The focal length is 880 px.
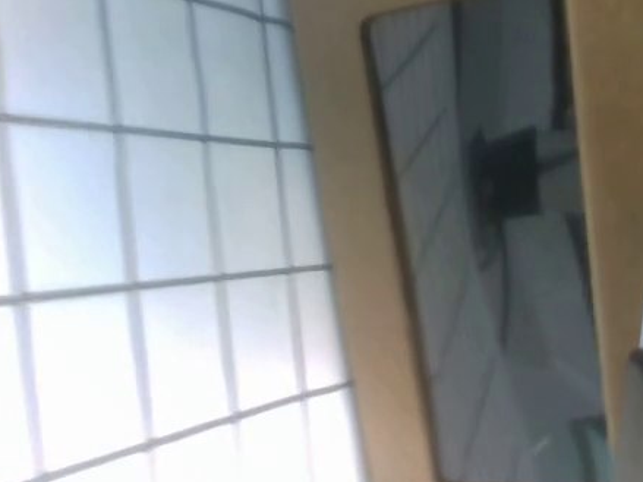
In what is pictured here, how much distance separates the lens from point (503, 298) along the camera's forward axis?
33.0 centimetres

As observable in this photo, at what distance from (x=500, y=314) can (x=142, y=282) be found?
133 mm

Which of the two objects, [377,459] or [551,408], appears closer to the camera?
[551,408]

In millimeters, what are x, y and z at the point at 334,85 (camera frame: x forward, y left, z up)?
(352, -5, 62)

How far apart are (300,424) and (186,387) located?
0.211 feet

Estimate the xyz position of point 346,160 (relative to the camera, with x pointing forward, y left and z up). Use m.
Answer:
(0.354, -0.010, 0.032)

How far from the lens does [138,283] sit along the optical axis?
0.285 metres

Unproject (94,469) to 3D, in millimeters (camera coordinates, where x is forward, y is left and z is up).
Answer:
(262, 66, -67)

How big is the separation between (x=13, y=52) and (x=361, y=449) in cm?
21.0

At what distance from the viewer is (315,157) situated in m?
0.361

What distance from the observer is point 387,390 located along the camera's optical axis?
35.8 cm

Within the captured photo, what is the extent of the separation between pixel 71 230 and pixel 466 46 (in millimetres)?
156

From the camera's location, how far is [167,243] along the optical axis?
29.8 cm

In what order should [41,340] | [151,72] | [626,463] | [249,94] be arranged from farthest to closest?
[249,94] → [151,72] → [41,340] → [626,463]

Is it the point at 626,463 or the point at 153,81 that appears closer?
the point at 626,463

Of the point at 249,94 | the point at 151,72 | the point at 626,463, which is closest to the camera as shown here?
the point at 626,463

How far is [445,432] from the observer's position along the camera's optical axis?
1.136ft

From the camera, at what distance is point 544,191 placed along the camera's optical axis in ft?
1.041

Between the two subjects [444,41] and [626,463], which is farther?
[444,41]

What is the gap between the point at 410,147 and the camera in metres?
0.342

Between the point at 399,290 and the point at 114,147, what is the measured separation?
0.127 metres

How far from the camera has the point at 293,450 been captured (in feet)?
1.107

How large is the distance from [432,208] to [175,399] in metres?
0.121
